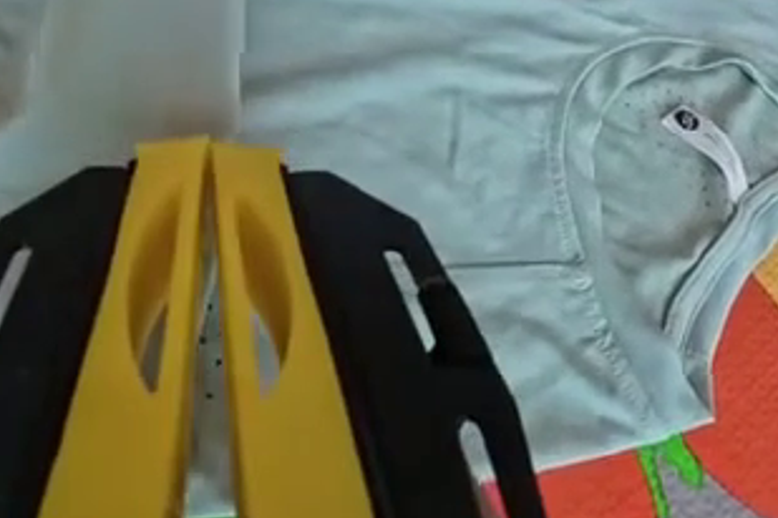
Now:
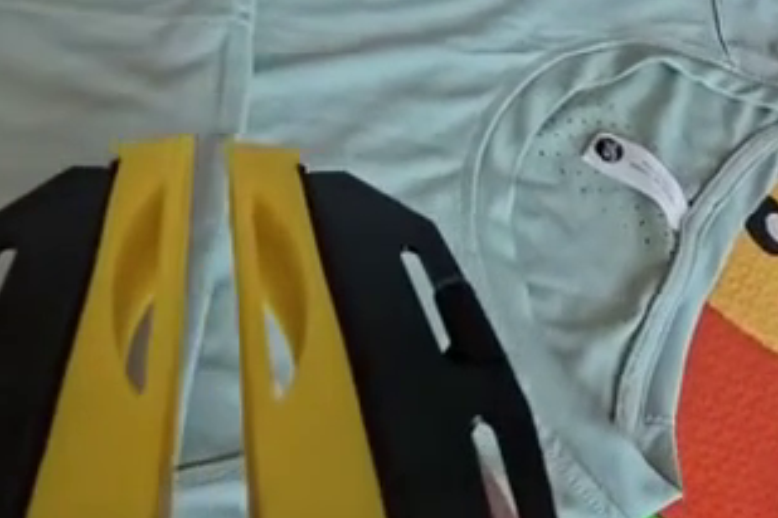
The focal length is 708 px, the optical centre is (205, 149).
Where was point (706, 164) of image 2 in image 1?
[768, 162]
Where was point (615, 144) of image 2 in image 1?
[692, 116]
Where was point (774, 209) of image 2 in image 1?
out of view
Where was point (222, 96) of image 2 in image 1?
out of view
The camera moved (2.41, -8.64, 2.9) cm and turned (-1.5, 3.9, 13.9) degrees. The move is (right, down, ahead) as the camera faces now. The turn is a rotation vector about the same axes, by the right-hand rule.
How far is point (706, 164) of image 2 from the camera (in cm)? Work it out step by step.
Same point in image 1: (768, 162)
Lens distortion: too large to triangulate
Estimated depth ≈ 32.8 cm
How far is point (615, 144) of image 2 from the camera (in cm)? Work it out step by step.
Same point in image 1: (692, 116)
Lens distortion: too large to triangulate
Estimated depth ≈ 32.4 cm
